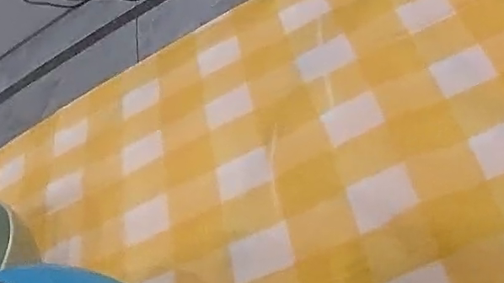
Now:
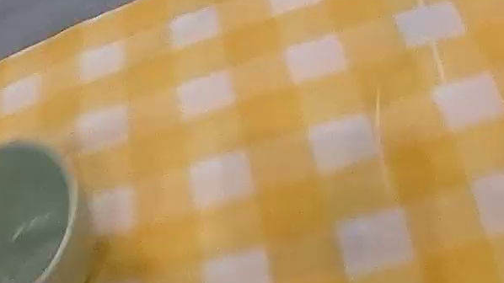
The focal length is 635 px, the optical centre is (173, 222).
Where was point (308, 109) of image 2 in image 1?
[217, 150]
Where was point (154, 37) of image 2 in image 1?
[110, 112]
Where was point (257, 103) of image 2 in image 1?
[179, 153]
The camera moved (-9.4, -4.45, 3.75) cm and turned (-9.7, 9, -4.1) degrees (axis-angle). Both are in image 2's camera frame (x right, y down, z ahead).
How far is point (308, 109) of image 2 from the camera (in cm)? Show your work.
Match in image 1: (217, 150)
Lens distortion: small
With the camera's turn undone = (217, 150) rotated by (9.7, -9, 4.1) degrees = (126, 38)
Shift in x = 126 - 308 = -182 px
Pixels from centre = 126 - 173 = -47 px
Depth = (focal length * move right - pixels from centre * move ahead) / shift = (635 * (-9.4) - (-47) * 3.75) / (-182) = (-5969 - (-176.25)) / (-182) = -5792.75 / (-182) = 31.8 cm
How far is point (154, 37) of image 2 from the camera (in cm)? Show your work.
Match in image 1: (110, 112)
Lens distortion: too large to triangulate
Depth ≈ 38.1 cm
